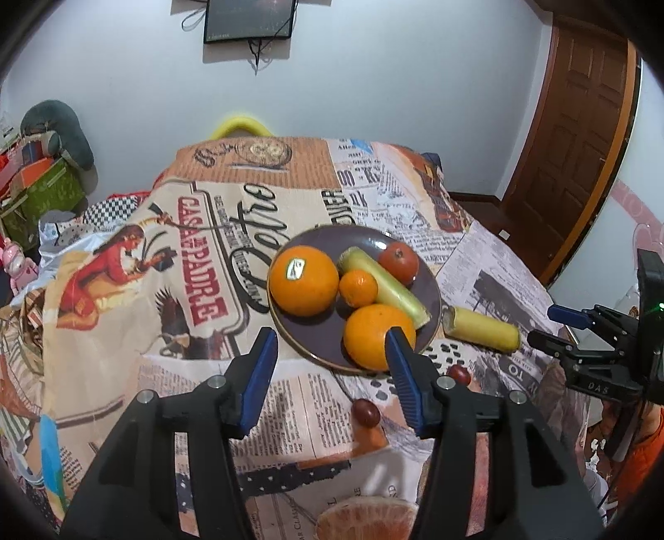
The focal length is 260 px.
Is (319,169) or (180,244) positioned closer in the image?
(180,244)

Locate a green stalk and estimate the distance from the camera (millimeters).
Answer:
(384,287), 246 millimeters

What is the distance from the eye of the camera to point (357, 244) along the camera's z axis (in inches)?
12.58

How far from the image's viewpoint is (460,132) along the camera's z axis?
139.5 cm

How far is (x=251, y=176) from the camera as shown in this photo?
1.425ft

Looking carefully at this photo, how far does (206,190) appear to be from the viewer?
15.18 inches

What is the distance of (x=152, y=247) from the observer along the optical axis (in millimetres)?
272

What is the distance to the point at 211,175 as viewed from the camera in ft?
1.341

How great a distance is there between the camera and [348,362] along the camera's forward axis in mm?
216

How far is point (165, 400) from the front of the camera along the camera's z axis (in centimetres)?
6.4

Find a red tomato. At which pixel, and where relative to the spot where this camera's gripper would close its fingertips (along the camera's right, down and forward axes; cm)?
(399, 262), offset (7.0, -4.1, 13.6)

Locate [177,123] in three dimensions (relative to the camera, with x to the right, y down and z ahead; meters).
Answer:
(-0.757, -0.700, 0.929)

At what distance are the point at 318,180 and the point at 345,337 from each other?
1.177ft

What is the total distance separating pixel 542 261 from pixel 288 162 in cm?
195.4

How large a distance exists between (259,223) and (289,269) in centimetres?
17.3

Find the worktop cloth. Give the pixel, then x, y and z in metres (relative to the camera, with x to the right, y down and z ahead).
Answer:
[125,299], at (-0.224, 0.034, 0.206)

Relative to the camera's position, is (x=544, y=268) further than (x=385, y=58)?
Yes

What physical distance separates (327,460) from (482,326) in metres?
0.210

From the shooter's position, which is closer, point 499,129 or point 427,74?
point 427,74

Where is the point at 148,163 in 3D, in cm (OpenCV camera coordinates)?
(-96.3, -54.4, 99.5)
